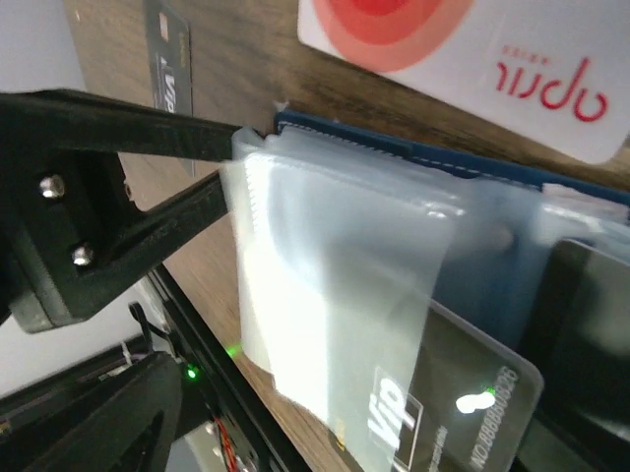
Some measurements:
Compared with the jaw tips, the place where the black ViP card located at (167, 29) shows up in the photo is higher.
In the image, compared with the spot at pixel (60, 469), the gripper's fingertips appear higher.
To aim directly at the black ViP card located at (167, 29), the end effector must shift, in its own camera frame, up.
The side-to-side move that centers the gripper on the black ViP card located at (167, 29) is 0.073 m to the left.
